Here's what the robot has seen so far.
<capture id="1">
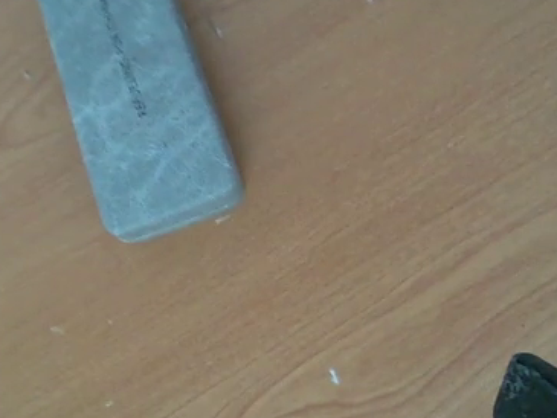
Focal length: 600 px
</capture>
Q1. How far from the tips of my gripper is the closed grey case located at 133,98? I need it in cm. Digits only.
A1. 19.9

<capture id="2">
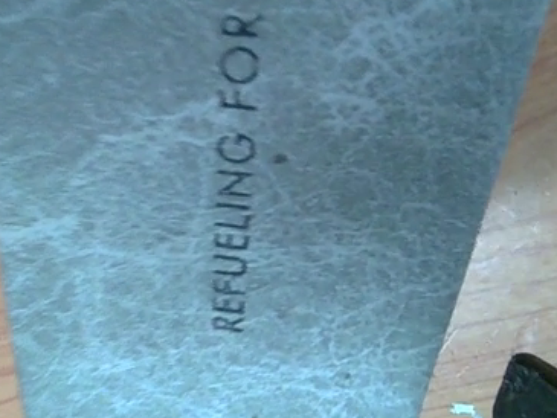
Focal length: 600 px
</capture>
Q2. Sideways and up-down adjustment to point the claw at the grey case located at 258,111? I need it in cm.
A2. right 0.6 / up 4.7

